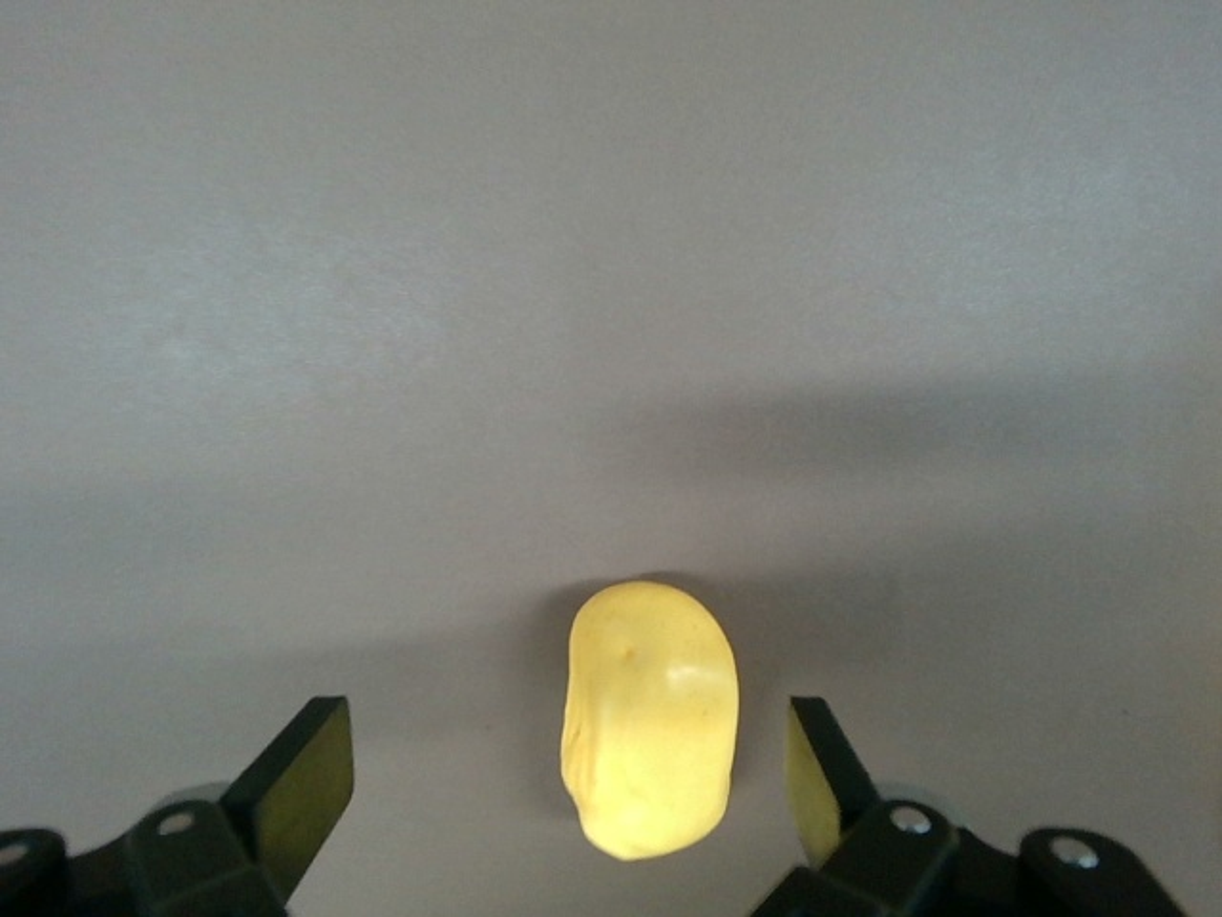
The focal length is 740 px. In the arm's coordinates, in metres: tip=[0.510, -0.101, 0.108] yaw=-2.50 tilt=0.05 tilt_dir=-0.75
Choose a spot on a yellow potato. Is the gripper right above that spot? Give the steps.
Yellow potato: pixel (652, 705)
Where the gripper would land: (587, 650)
Gap right in the picture ≈ 0.020 m
Gap up in the picture ≈ -0.015 m
Picture right, in the arm's axes = (cos(yaw), sin(yaw)) = (cos(-2.50), sin(-2.50)) = (-0.801, -0.598)
Picture up, in the arm's axes = (-sin(yaw), cos(yaw)) = (0.598, -0.801)
Move = gap right * picture right + gap up * picture up = 0.020 * (-0.801, -0.598) + (-0.015) * (0.598, -0.801) = (-0.025, 0.000) m
New position = tip + move = (0.510, -0.101) + (-0.025, 0.000) = (0.485, -0.101) m
Distance to move = sqrt((-0.025)^2 + 0.000^2) = 0.025 m
Lined up (within 0.02 m)? 0.025 >= 0.02, so no
